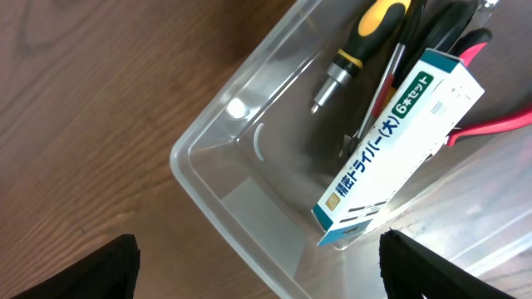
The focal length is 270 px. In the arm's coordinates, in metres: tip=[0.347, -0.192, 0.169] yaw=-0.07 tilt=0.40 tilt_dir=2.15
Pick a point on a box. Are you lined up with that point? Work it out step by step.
Box: pixel (440, 90)
Where the gripper would land: (311, 159)
Gap right in the image ≈ 0.079 m
Gap up in the image ≈ 0.060 m
Image right, in the arm's axes = (cos(yaw), sin(yaw)) = (cos(-0.07), sin(-0.07)) = (0.998, -0.070)
Image up, in the arm's axes = (-sin(yaw), cos(yaw)) = (0.070, 0.998)
Move = gap right × image right + gap up × image up = 0.079 × (0.998, -0.070) + 0.060 × (0.070, 0.998) = (0.083, 0.054) m
New position = tip + move = (0.347, -0.192) + (0.083, 0.054) = (0.430, -0.138) m
Length of the move = √(0.083² + 0.054²) = 0.099 m
Lined up (within 0.02 m)? 0.099 ≥ 0.02, so no
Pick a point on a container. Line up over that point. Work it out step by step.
Container: pixel (255, 161)
Where the gripper would land: (311, 159)
Gap right in the image ≈ -0.058 m
Gap up in the image ≈ -0.005 m
Image right, in the arm's axes = (cos(yaw), sin(yaw)) = (cos(-0.07), sin(-0.07)) = (0.998, -0.070)
Image up, in the arm's axes = (-sin(yaw), cos(yaw)) = (0.070, 0.998)
Move = gap right × image right + gap up × image up = -0.058 × (0.998, -0.070) + (-0.005) × (0.070, 0.998) = (-0.058, -0.001) m
New position = tip + move = (0.347, -0.192) + (-0.058, -0.001) = (0.289, -0.193) m
Length of the move = √((-0.058)² + (-0.001)²) = 0.058 m
Lined up to begin with (within 0.02 m)? 0.058 ≥ 0.02, so no
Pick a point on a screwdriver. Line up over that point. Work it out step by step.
Screwdriver: pixel (377, 23)
Where the gripper would land: (311, 159)
Gap right in the image ≈ 0.050 m
Gap up in the image ≈ 0.115 m
Image right, in the arm's axes = (cos(yaw), sin(yaw)) = (cos(-0.07), sin(-0.07)) = (0.998, -0.070)
Image up, in the arm's axes = (-sin(yaw), cos(yaw)) = (0.070, 0.998)
Move = gap right × image right + gap up × image up = 0.050 × (0.998, -0.070) + 0.115 × (0.070, 0.998) = (0.058, 0.111) m
New position = tip + move = (0.347, -0.192) + (0.058, 0.111) = (0.405, -0.081) m
Length of the move = √(0.058² + 0.111²) = 0.125 m
Lined up to begin with (within 0.02 m)? 0.125 ≥ 0.02, so no
